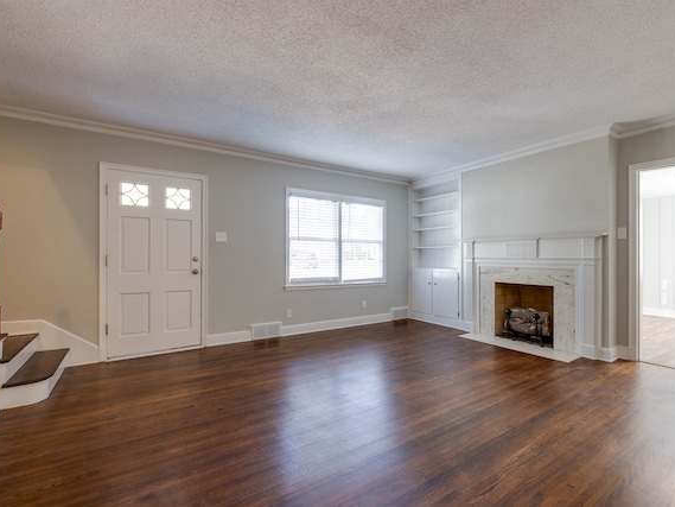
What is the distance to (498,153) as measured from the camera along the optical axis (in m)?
4.77

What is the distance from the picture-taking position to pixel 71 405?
2.76 metres

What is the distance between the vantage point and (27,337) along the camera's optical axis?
11.2 ft

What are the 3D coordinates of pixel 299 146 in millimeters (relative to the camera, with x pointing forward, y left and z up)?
(4554, 485, 1389)

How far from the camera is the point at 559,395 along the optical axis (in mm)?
2811

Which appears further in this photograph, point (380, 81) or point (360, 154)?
point (360, 154)

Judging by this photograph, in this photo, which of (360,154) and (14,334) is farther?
(360,154)

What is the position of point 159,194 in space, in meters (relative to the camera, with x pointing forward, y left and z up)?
(4.26, 2.13, 0.71)

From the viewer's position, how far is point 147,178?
4195 millimetres

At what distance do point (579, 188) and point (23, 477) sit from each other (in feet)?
17.4

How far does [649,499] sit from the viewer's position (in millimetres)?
1600

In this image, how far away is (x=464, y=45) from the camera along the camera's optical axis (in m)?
2.35

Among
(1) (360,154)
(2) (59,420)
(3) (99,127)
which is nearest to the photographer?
(2) (59,420)

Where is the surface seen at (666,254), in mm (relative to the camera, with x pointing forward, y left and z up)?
(6534, -6358, -20)

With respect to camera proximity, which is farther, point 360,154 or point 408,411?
point 360,154

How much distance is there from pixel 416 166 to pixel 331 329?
2.90 metres

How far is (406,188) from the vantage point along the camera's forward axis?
644 cm

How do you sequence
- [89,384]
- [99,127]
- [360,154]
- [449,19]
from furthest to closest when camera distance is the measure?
[360,154]
[99,127]
[89,384]
[449,19]

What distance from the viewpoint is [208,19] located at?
2.16 meters

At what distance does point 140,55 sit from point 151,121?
1391mm

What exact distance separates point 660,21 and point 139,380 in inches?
189

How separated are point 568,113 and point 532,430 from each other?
9.86 ft

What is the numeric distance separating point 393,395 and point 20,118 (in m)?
4.48
